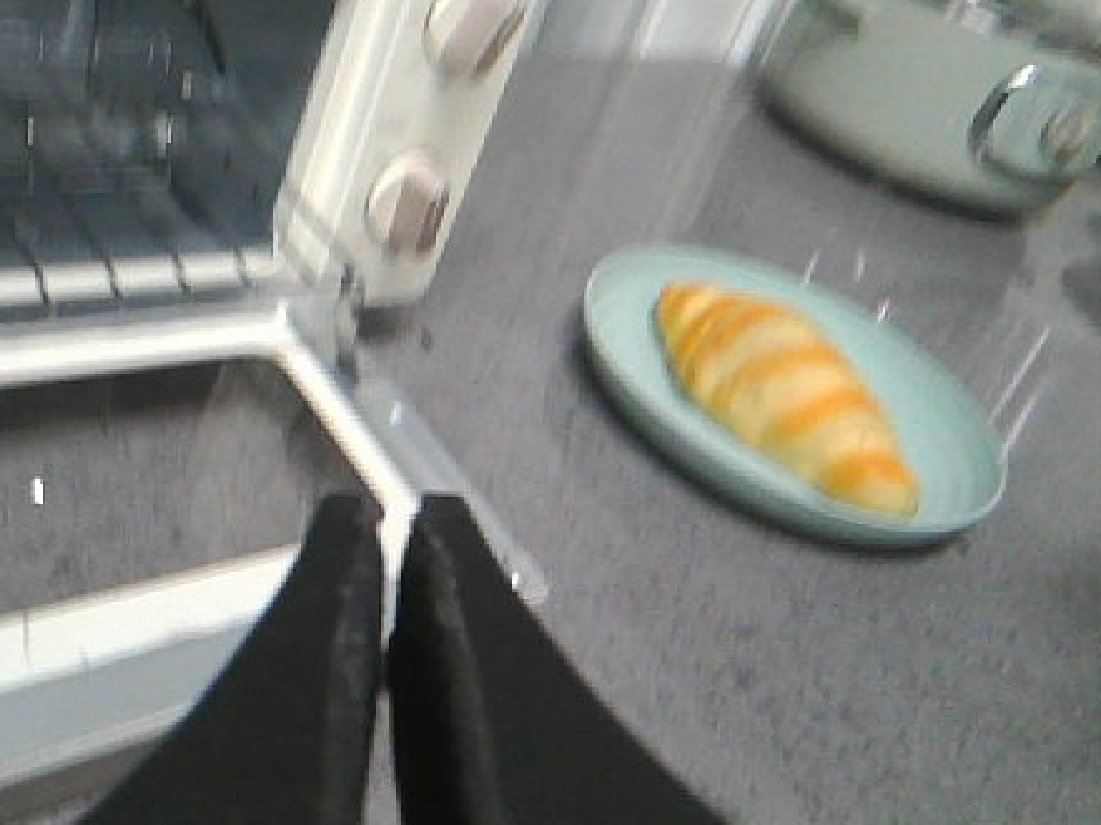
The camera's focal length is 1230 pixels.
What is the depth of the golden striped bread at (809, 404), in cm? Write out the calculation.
True span ≈ 14.3 cm
Edges: (661, 293), (916, 484)
Apparent span = √((916 - 661)² + (484 - 293)²) = 319 px
Distance from the camera = focal length × true span / apparent span = 1230 × 14.3 / 319 = 55.1 cm
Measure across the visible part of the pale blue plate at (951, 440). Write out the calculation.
True span ≈ 19.8 cm
Edges: (585, 298), (993, 502)
Apparent span = √((993 - 585)² + (502 - 298)²) = 456 px
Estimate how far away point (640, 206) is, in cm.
74.5
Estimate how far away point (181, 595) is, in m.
0.33
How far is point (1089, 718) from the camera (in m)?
0.46
